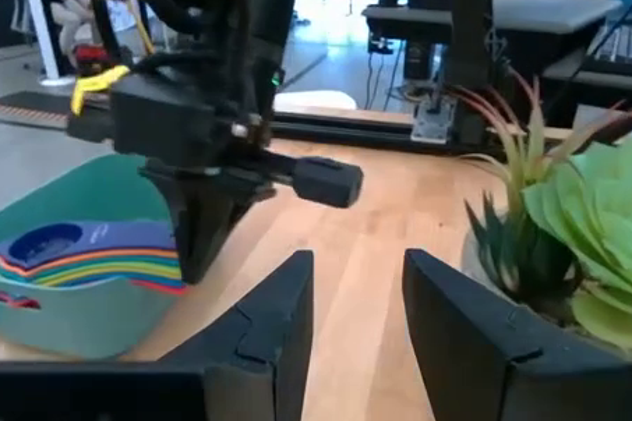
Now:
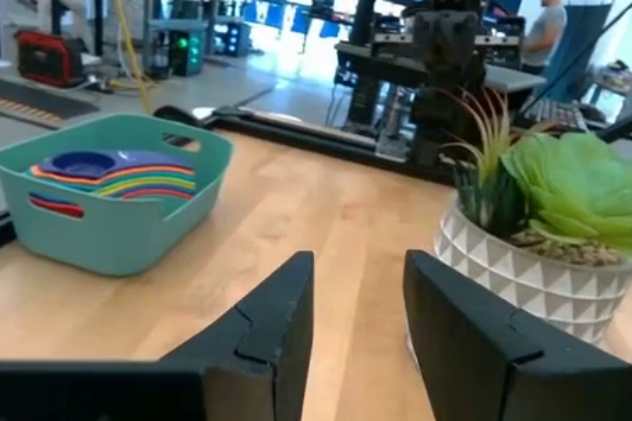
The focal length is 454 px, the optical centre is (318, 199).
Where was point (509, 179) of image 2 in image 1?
[539, 229]
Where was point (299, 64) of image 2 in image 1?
[348, 29]
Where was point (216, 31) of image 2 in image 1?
hidden
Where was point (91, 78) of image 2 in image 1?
hidden
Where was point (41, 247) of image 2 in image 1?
[14, 337]
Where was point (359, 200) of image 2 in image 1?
[390, 202]
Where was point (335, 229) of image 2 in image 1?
[358, 248]
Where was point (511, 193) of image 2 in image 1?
[543, 250]
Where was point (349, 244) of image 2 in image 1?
[375, 269]
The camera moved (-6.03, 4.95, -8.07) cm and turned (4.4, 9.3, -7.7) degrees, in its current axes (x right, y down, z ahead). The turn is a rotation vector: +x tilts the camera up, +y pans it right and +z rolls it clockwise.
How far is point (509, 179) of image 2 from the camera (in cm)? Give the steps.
Match in image 1: (539, 229)
Lens distortion: small
Corrected for the turn = (539, 229) rotated by (-4.4, -9.3, 7.7) degrees = (448, 284)
Disparity in y = 284 − 179 = 105 px
Pixels from centre = 284 − 199 = 85 px
Depth = (focal length × move down − pixels from centre × move ahead) / disparity = (454 × 4.95 − 85 × (-8.07)) / 105 = (2247.3 − (-685.95)) / 105 = 2933.25 / 105 = 27.9 cm
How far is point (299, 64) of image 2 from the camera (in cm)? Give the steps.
Match in image 1: (348, 29)
Lens distortion: small
Corrected for the turn = (348, 29) rotated by (-4.4, -9.3, 7.7) degrees = (294, 68)
Disparity in x = 294 − 299 = -5 px, too small to triangulate
Depth ≈ 489.3 cm
